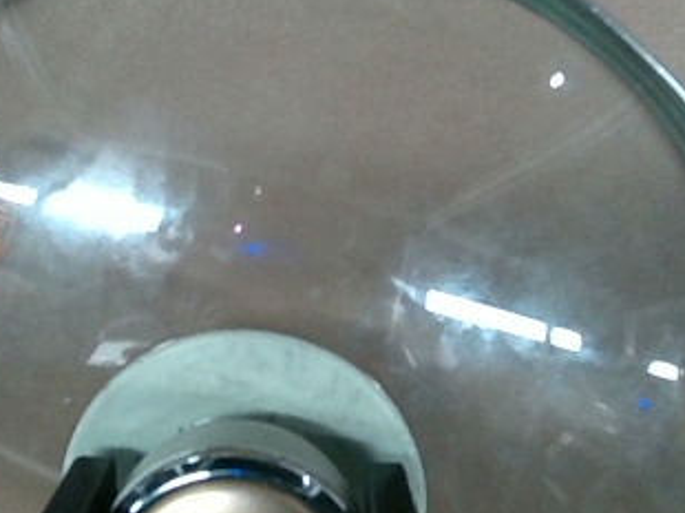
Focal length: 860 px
If I'm looking through this camera, how far away is the lid located at (241, 273)?
Options: 4.4 centimetres | 19.0 centimetres | 9.2 centimetres
19.0 centimetres
How far off is the point at (182, 213) from whoever took this picture?
Options: 12.9 centimetres | 39.3 centimetres | 27.1 centimetres | 18.7 centimetres
18.7 centimetres
Give me the depth of the point at (650, 40).
Options: 32.0 centimetres | 6.5 centimetres | 11.1 centimetres | 18.9 centimetres
18.9 centimetres
The point at (555, 113) is how far from the lid located at (241, 273)?
Options: 27.6 centimetres | 7.6 centimetres | 14.5 centimetres
7.6 centimetres
Depth estimate for the point at (173, 186), please.
Options: 90.4 centimetres | 53.3 centimetres | 31.4 centimetres | 18.5 centimetres
18.5 centimetres
What is the distance between the camera and the point at (396, 133)?
Options: 30.0 centimetres | 18.2 centimetres
18.2 centimetres
Compute the depth of the point at (171, 12) in camera coordinates.
Options: 53.2 centimetres | 30.7 centimetres | 17.7 centimetres | 10.2 centimetres
17.7 centimetres
Guess how far the point at (555, 113) is from the lens.
Options: 10.3 centimetres | 18.4 centimetres
18.4 centimetres
